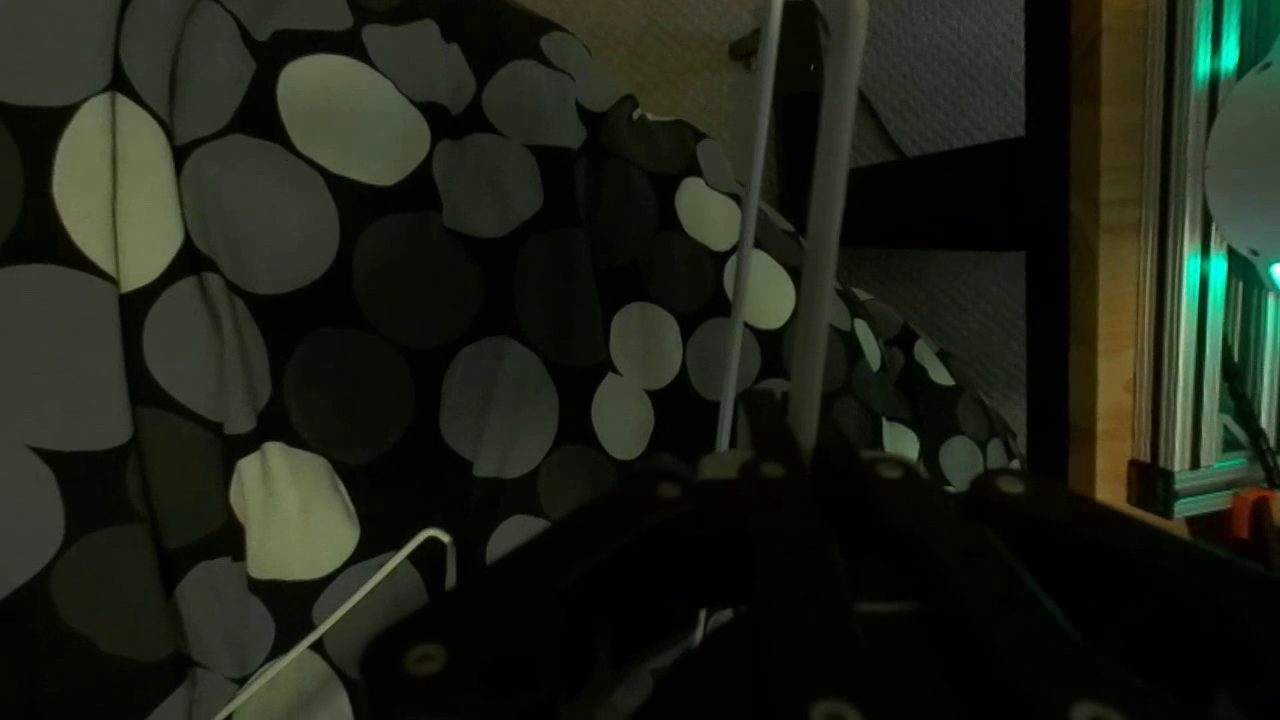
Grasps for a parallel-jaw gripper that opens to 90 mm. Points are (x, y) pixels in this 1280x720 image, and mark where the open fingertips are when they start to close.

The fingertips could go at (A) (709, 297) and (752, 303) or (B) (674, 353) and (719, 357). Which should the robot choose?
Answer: A

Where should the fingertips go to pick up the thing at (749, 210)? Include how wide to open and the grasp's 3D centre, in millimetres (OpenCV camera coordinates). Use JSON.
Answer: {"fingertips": [[708, 276], [751, 282]], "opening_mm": 31, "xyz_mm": [55, -54, 476]}

